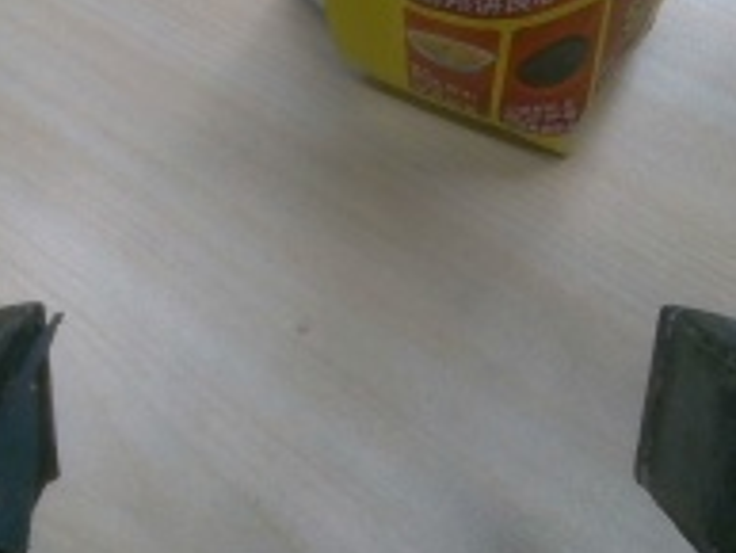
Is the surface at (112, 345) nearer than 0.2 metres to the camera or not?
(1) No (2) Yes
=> (2) Yes
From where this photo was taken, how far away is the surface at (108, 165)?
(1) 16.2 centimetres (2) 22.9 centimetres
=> (1) 16.2 centimetres
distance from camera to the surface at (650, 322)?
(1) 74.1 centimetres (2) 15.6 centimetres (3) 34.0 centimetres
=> (2) 15.6 centimetres
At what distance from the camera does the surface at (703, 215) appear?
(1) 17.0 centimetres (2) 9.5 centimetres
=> (1) 17.0 centimetres
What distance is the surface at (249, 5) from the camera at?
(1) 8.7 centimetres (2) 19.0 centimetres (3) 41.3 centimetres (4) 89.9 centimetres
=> (2) 19.0 centimetres
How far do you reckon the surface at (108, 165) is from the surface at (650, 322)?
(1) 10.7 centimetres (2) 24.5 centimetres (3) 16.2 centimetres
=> (1) 10.7 centimetres
